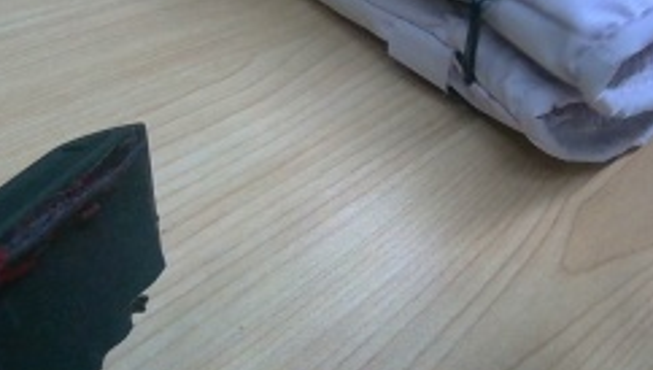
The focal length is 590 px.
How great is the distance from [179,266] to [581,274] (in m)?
0.102

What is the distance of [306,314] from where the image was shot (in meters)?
0.143

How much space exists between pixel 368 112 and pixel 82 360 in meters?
0.137

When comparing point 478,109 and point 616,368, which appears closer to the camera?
point 616,368

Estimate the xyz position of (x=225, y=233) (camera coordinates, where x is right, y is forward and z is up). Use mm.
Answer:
(-26, 161, -12)

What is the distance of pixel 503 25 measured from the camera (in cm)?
15.7

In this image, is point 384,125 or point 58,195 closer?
point 58,195

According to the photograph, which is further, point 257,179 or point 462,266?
point 257,179

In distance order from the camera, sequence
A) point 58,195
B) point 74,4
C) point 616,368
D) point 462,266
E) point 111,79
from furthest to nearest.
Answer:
point 74,4 → point 111,79 → point 462,266 → point 616,368 → point 58,195

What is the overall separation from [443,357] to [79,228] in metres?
0.091

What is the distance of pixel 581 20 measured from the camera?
13.9 cm

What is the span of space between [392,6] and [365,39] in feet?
0.093

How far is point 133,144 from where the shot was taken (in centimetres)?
7.8

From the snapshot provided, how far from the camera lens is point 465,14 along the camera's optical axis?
0.174 m

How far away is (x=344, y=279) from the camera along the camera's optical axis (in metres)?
0.150

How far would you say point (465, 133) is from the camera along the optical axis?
18.6 cm

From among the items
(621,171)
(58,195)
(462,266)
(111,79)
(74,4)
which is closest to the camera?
(58,195)

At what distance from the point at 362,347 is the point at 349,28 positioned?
0.136 meters

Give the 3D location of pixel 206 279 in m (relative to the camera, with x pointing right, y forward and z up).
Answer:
(-0.029, 0.151, -0.023)

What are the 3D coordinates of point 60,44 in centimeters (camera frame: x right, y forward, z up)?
(-9.9, 22.6, 5.3)

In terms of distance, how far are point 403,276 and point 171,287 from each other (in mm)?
57

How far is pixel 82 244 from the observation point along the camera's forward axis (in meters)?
0.070

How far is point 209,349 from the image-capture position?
138 mm
